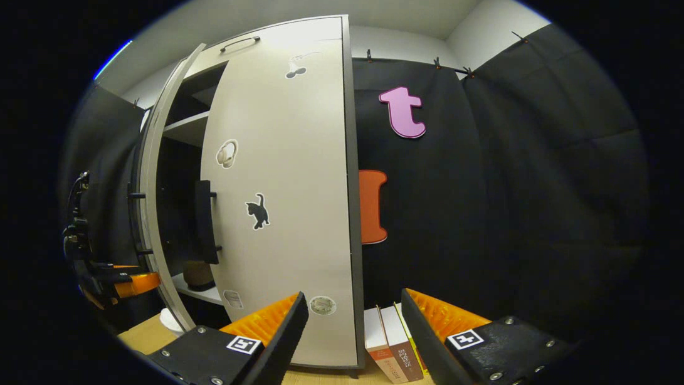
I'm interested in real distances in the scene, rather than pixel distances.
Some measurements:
The distance of pixel (284, 187) from pixel (400, 253) is about 61.4 cm.
The estimated depth of pixel (222, 294) from the camera is 26.3 cm.
Relative to the camera, pixel (400, 253) sits at a depth of 72.1 cm.
Of the two, pixel (514, 224) and pixel (250, 145), the farther is pixel (514, 224).
For pixel (272, 243) versus pixel (427, 68), closer to the camera is pixel (272, 243).
The vector from pixel (514, 224) to pixel (222, 294) has a length of 92.2 cm.
